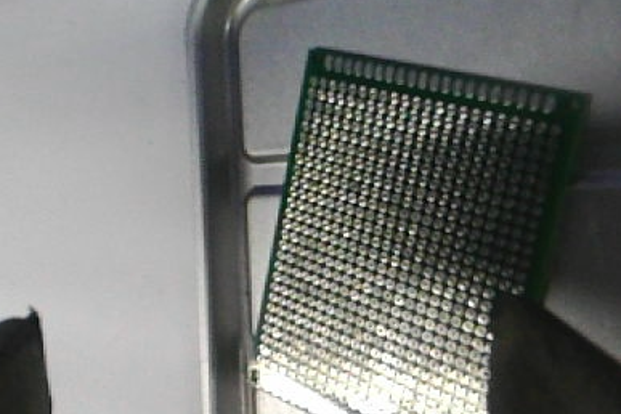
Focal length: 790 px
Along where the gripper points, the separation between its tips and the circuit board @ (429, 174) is 1.9 inches.
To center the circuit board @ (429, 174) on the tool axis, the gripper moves 1.3 inches right and 0.4 inches up.
